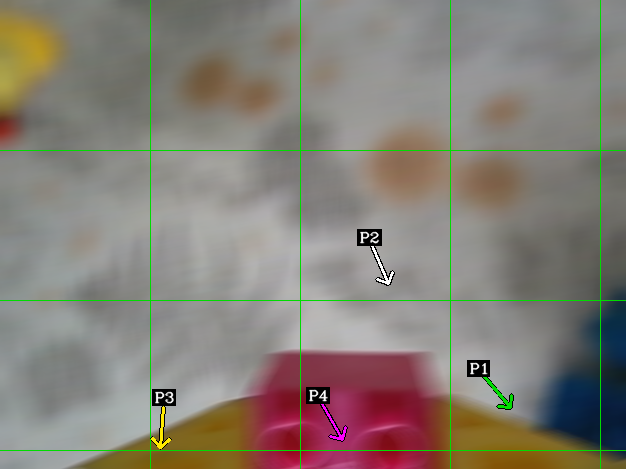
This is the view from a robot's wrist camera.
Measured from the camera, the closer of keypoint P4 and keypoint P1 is keypoint P4.
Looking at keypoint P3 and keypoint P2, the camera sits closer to keypoint P3.
